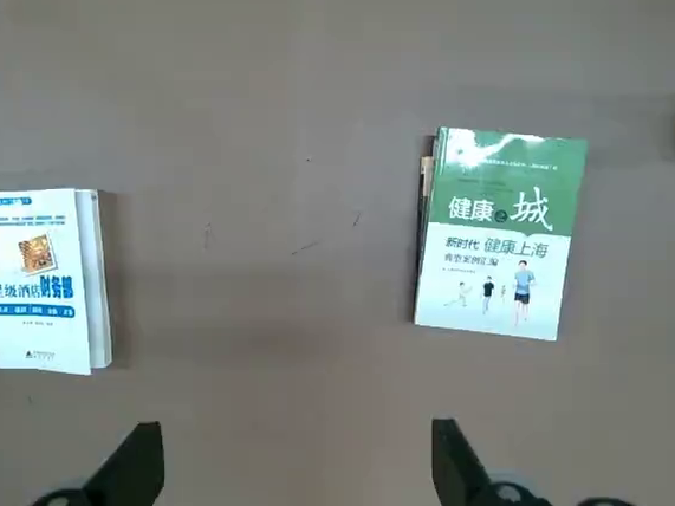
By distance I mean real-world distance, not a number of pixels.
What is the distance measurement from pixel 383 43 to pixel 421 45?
4.7 cm

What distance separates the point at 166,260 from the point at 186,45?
27.8 cm

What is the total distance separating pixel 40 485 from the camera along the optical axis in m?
0.642

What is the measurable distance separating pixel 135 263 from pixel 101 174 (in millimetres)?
125

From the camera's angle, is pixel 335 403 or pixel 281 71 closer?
pixel 281 71

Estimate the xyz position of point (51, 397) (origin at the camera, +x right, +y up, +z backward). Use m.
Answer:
(-0.405, -0.205, -0.628)

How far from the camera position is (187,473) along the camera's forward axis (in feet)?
2.080

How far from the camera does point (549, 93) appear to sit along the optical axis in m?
0.573

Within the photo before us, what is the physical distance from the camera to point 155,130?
0.591 metres

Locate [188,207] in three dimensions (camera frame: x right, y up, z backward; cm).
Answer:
(-19.6, 6.0, -59.9)

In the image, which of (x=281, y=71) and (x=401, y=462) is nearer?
(x=281, y=71)

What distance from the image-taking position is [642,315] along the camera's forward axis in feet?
1.950

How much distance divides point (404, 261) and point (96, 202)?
0.415 metres

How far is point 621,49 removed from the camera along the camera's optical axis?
1.858 ft

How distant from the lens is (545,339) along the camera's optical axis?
0.601 meters

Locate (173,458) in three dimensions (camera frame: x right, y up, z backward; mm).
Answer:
(-232, -290, -632)

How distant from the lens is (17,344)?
586mm

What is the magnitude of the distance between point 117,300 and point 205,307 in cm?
12.2

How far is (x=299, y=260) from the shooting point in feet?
1.973

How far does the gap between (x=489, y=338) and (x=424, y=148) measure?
0.859 ft
